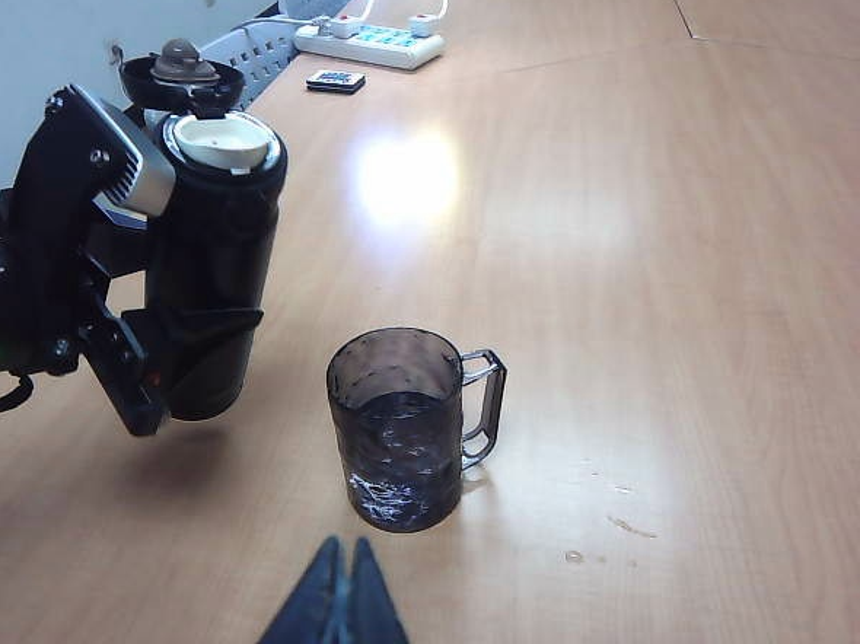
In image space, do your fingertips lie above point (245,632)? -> Yes.
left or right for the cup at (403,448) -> Right, as far as I can tell.
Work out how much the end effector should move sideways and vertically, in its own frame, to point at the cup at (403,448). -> Shift 11 mm to the right and 140 mm down.
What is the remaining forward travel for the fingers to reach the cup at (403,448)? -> 211 mm ahead.
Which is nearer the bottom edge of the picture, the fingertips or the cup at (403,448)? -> The fingertips are nearer the bottom of the picture than the cup at (403,448).
